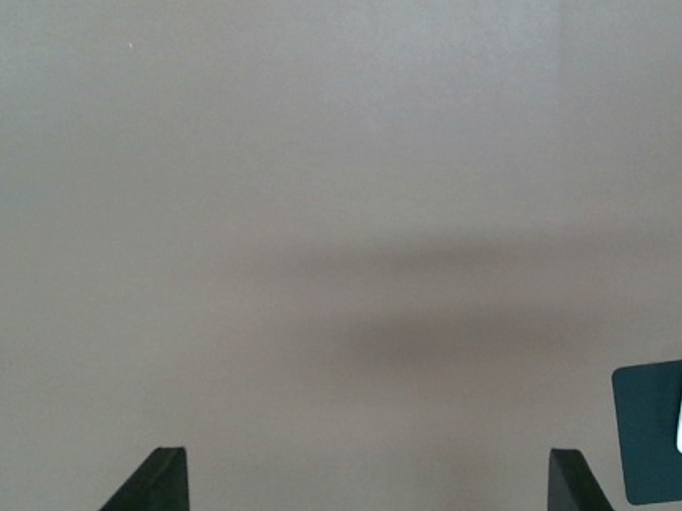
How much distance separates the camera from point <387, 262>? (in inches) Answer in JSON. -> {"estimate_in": 24.7}
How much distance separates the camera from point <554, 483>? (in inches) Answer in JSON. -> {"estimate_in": 5.6}
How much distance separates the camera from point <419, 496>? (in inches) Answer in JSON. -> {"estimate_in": 27.1}
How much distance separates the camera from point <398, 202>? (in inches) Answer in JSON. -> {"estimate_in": 24.0}
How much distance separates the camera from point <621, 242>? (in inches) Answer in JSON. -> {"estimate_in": 22.7}
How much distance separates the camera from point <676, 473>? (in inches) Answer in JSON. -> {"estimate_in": 24.5}
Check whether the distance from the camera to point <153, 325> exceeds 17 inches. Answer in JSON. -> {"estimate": true}
